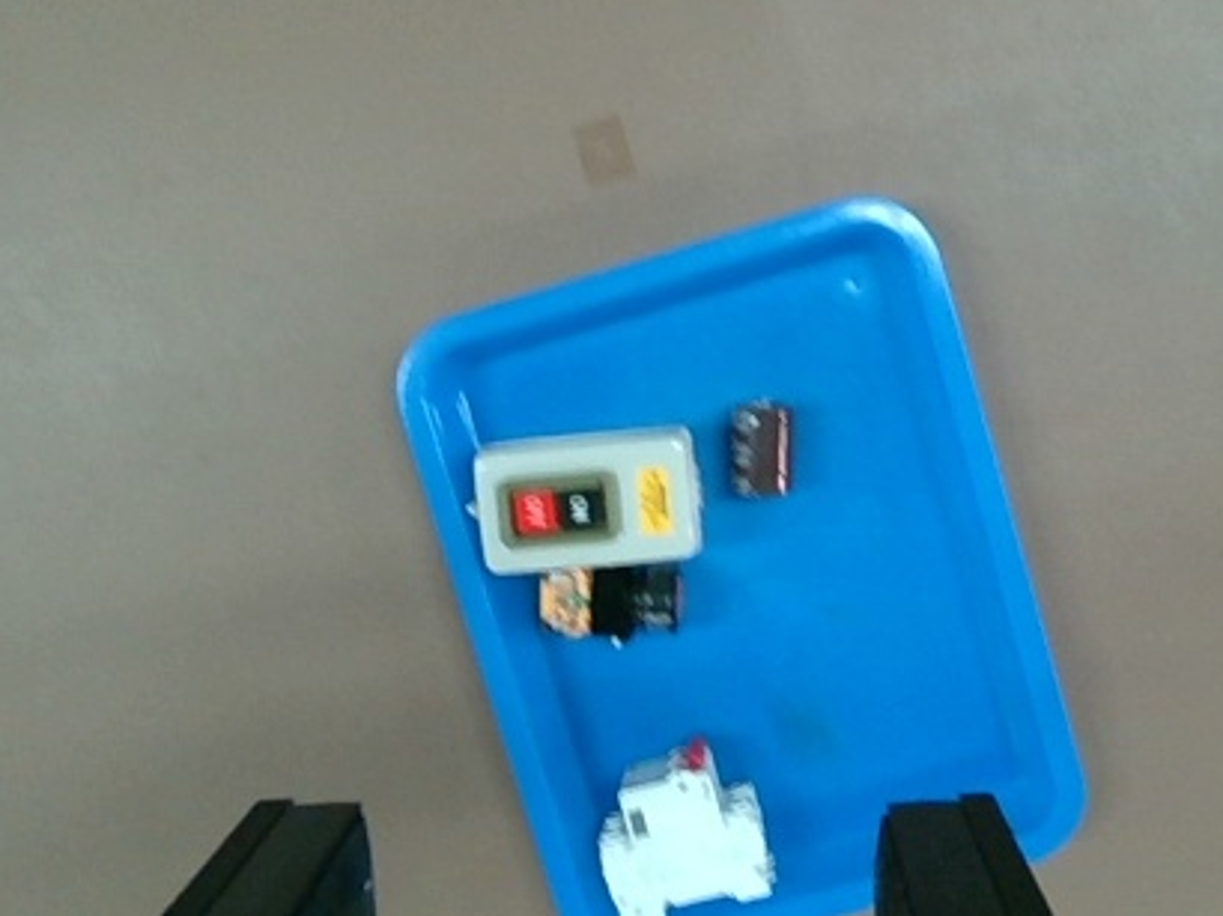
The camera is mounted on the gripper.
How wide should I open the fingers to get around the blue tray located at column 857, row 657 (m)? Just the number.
0.260
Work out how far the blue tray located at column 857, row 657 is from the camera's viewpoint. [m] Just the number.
0.579
